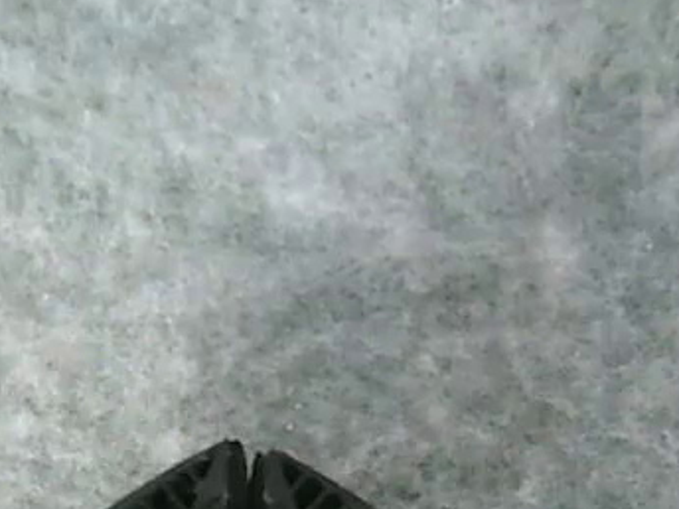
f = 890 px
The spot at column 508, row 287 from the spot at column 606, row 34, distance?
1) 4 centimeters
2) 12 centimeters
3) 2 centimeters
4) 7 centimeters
1) 4 centimeters
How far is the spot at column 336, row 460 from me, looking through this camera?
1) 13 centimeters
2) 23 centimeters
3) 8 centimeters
1) 13 centimeters
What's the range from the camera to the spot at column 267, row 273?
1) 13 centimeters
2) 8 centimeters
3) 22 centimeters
1) 13 centimeters
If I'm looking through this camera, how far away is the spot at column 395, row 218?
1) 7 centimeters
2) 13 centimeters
2) 13 centimeters
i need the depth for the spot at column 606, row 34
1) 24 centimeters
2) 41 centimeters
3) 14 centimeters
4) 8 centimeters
3) 14 centimeters
